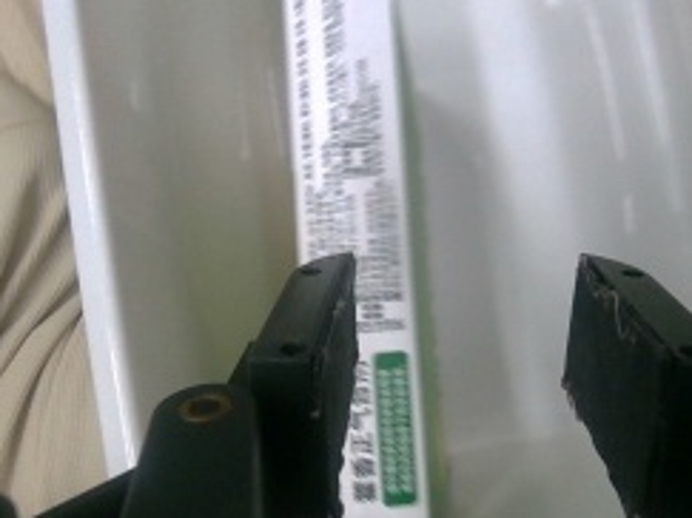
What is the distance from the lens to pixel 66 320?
1.028 feet

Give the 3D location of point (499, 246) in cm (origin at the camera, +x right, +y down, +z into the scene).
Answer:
(6.1, -0.5, 24.2)

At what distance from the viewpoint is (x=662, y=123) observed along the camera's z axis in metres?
0.235

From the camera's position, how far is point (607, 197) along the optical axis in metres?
0.237

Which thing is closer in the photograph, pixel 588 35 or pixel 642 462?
pixel 642 462

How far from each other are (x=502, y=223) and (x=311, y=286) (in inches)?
6.39

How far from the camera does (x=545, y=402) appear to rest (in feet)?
0.768

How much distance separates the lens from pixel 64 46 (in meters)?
0.138

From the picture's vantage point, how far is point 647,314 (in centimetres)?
7.9

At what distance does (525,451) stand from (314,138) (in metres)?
0.152

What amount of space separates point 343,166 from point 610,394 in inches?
3.45

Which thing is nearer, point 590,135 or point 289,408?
point 289,408

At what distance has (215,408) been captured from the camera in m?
0.074

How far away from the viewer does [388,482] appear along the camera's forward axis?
0.488ft

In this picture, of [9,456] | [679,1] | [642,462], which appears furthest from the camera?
[9,456]

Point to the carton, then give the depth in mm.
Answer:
[351, 120], 152 mm

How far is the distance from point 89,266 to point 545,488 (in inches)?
7.22

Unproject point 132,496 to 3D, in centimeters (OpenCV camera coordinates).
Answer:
(-2.0, 2.3, 6.0)
